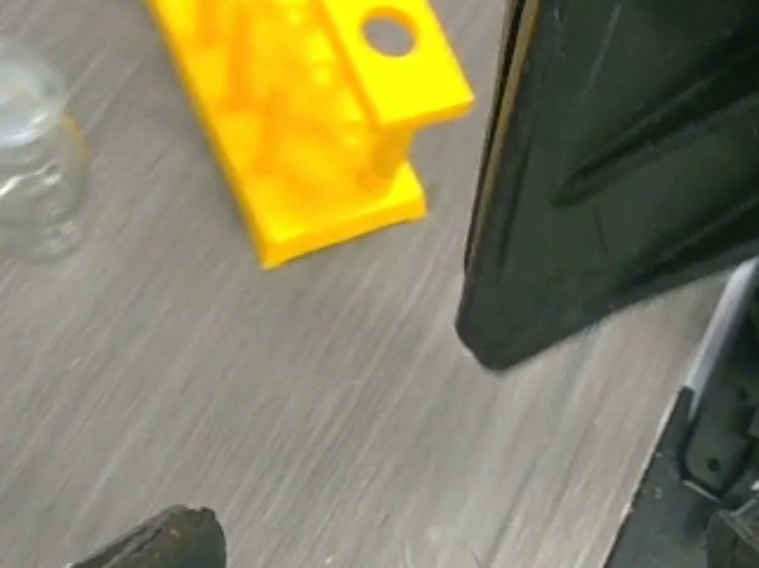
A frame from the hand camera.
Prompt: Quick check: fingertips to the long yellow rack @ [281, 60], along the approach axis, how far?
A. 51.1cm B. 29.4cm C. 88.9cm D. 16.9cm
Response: B

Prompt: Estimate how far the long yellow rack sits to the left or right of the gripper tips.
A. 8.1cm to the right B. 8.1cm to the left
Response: B

